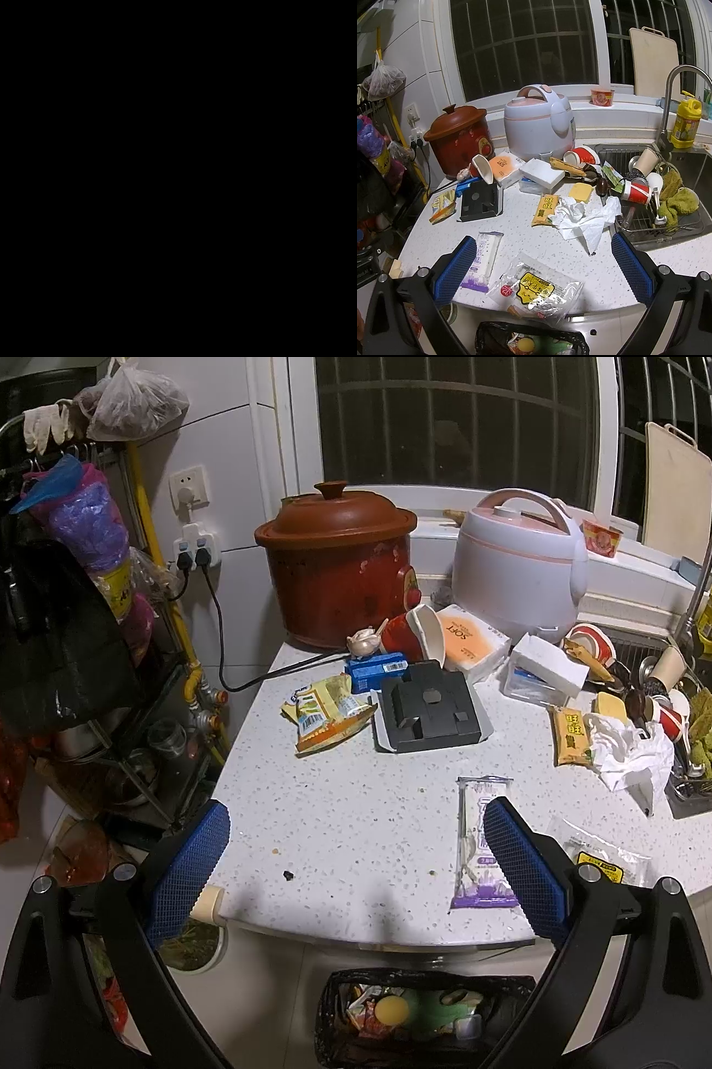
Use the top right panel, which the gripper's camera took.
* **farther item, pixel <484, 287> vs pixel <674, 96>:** Pixel <674, 96>.
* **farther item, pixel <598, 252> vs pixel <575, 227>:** Pixel <575, 227>.
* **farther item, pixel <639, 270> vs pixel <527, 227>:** Pixel <527, 227>.
